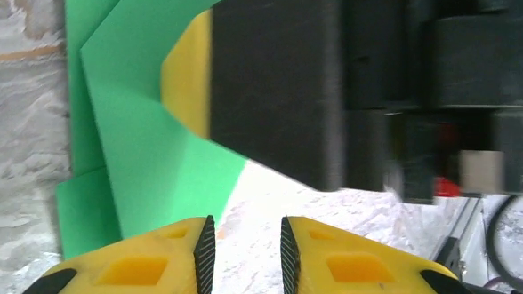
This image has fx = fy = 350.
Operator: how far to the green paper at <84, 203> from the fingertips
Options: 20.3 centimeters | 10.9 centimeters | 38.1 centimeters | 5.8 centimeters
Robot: 5.8 centimeters
